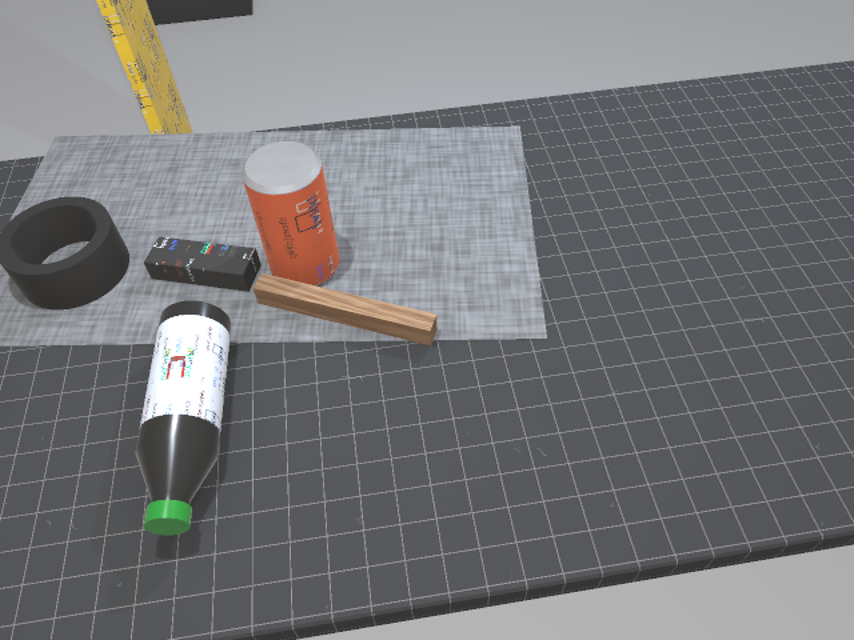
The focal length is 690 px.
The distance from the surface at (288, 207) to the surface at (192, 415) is 18 centimetres.
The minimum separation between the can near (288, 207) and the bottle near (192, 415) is 7 centimetres.
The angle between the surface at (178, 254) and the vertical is 90°.
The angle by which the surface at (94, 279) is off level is 90°.
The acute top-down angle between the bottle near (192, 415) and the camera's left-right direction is 85°.
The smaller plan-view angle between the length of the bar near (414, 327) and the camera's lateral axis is 18°.
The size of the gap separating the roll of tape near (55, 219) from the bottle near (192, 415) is 10 centimetres.
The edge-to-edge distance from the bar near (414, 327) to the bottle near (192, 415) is 4 centimetres.
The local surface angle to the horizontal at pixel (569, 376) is 0°.
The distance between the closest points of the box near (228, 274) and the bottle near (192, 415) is 5 centimetres.
